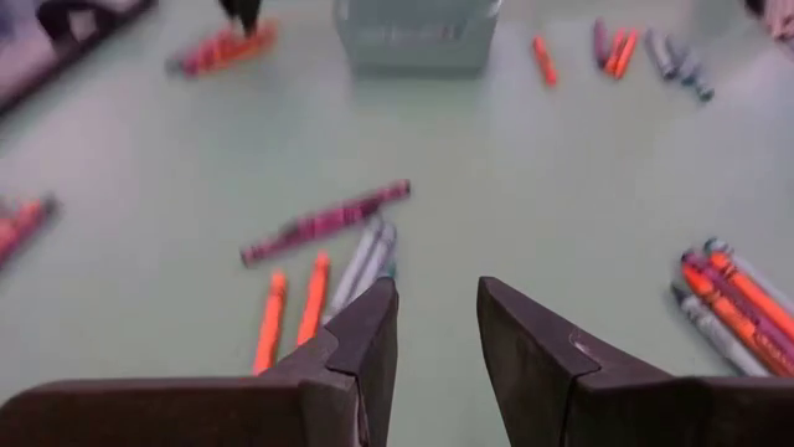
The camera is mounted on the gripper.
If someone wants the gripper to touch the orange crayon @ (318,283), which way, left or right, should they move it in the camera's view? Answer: Left.
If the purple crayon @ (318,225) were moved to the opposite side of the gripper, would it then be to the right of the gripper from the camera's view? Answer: Yes.
